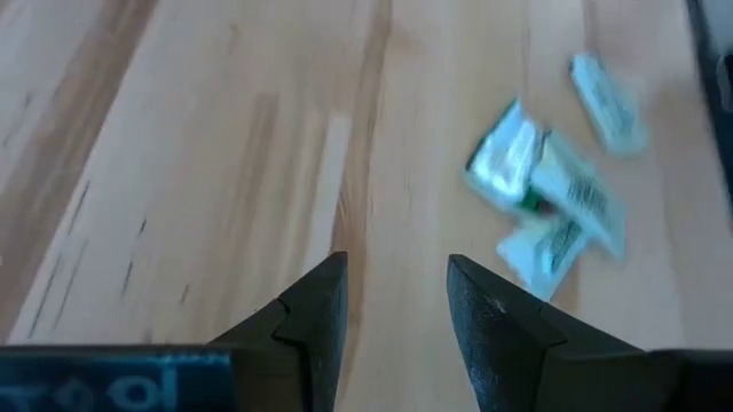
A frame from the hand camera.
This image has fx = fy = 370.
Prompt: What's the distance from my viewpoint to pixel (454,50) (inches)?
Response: Its depth is about 7.4 in.

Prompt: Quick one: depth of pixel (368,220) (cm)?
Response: Pixel (368,220) sits about 14.8 cm away.

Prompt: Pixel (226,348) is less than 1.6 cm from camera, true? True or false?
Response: false

